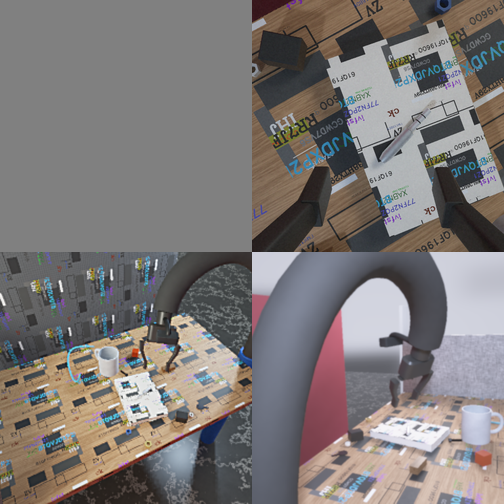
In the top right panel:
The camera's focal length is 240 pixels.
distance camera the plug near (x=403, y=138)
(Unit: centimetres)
Roughly 23.4 cm from the viewpoint.
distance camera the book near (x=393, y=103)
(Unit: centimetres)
Roughly 24.4 cm from the viewpoint.
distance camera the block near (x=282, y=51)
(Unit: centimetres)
Roughly 22.9 cm from the viewpoint.
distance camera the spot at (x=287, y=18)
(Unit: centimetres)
Roughly 25.6 cm from the viewpoint.
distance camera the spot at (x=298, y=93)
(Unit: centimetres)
Roughly 25.6 cm from the viewpoint.
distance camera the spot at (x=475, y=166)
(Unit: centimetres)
Roughly 25.1 cm from the viewpoint.
